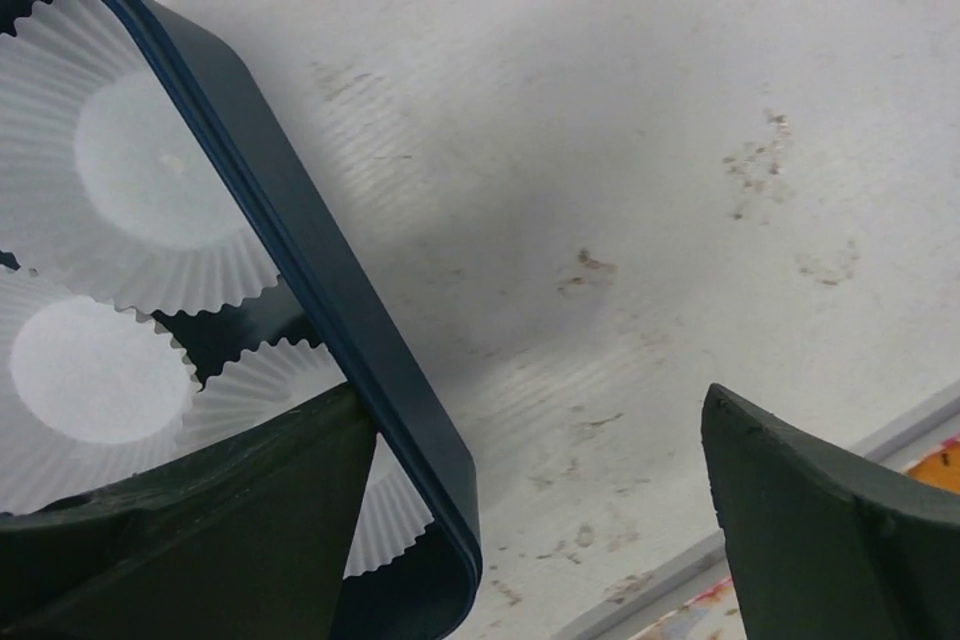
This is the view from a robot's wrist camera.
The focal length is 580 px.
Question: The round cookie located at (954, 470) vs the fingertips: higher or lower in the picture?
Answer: In the picture, the round cookie located at (954, 470) appears lower than the fingertips.

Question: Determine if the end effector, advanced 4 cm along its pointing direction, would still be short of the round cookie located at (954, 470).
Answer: no

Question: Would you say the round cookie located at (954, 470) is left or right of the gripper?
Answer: Right for the round cookie located at (954, 470).

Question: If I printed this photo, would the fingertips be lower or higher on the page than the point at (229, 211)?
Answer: In the photo, the fingertips appear lower than the point at (229, 211).

